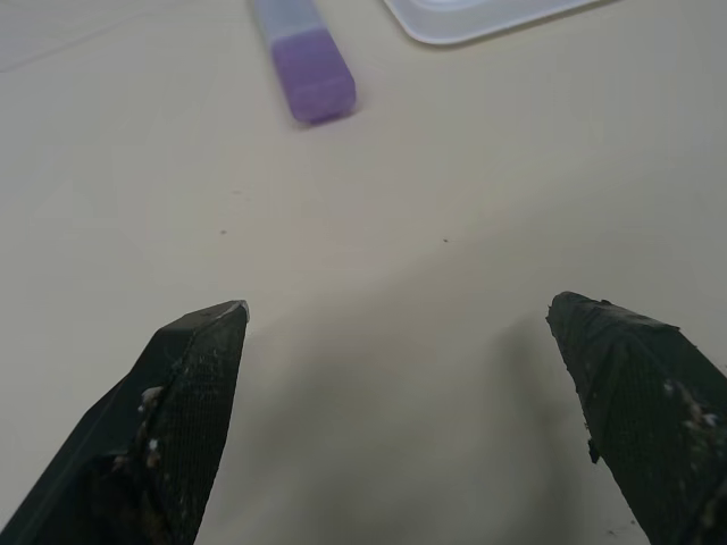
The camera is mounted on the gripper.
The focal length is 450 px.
For the spot at column 384, row 274 versus the spot at column 474, row 36, closer to the camera is the spot at column 384, row 274.
The z-distance from the camera to the spot at column 387, row 304 is 13.6 cm.
The estimated depth of the spot at column 599, row 403 from the camera is 8.2 cm.
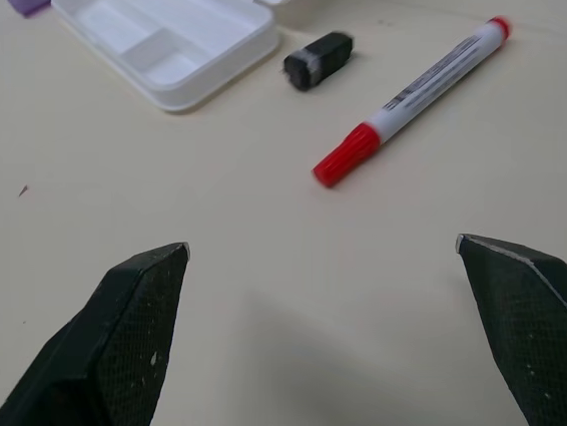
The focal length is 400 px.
For the spot at column 207, row 66 versus the spot at column 125, row 15, closer to the camera is the spot at column 207, row 66.
The z-distance from the camera to the spot at column 292, row 104 is 21.8 cm.
The estimated depth of the spot at column 153, row 294 from the camera is 7.7 cm.
